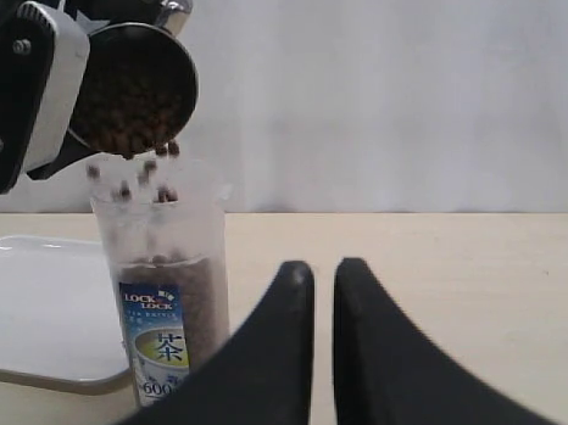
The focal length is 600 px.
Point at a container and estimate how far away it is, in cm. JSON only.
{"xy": [165, 250], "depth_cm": 35.4}
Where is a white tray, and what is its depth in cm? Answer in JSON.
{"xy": [24, 306], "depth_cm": 56.4}
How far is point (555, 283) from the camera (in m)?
0.581
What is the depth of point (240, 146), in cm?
71.9
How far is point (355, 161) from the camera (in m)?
0.718
